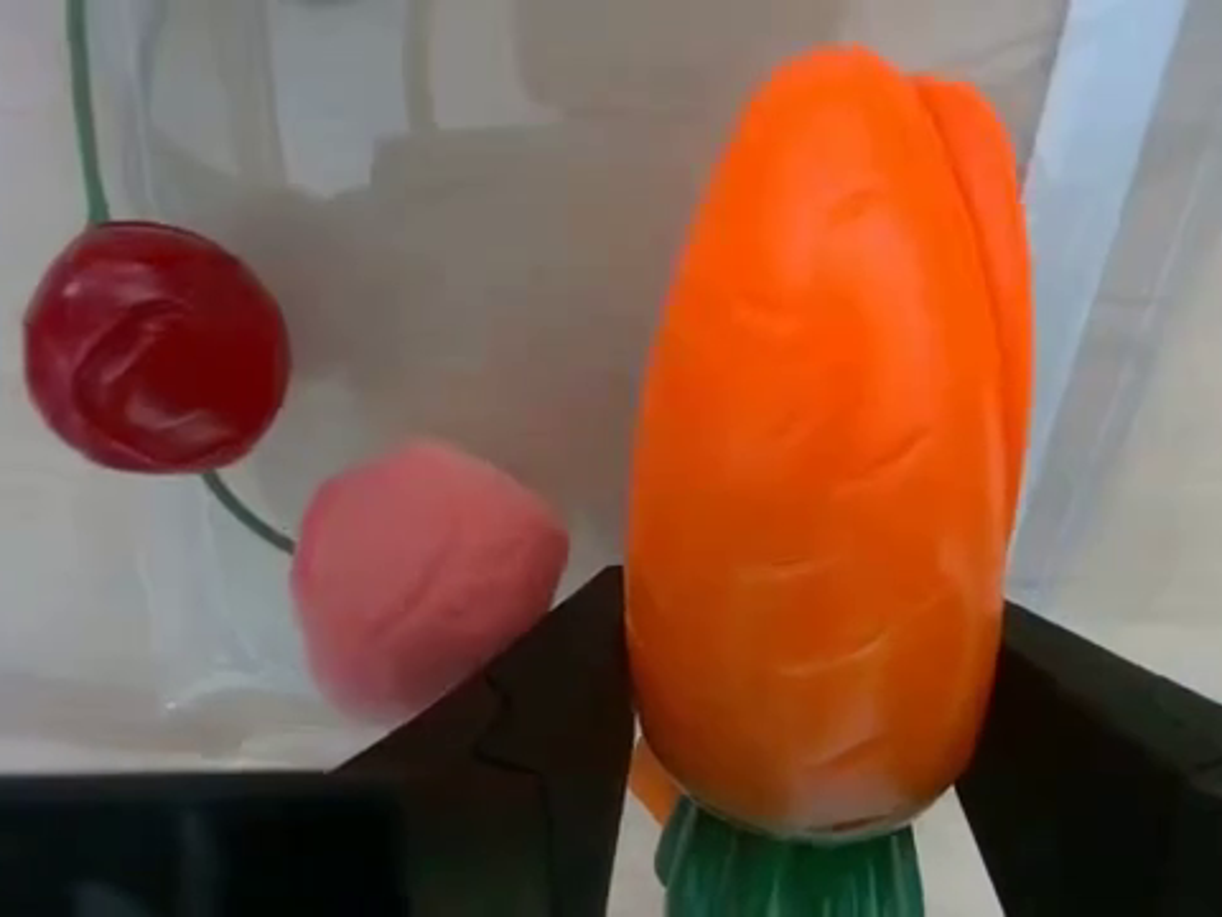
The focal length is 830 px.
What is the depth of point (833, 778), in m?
0.075
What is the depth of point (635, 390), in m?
0.107
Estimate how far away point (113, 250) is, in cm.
8.2
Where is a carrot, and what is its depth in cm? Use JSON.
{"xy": [831, 436], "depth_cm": 6.7}
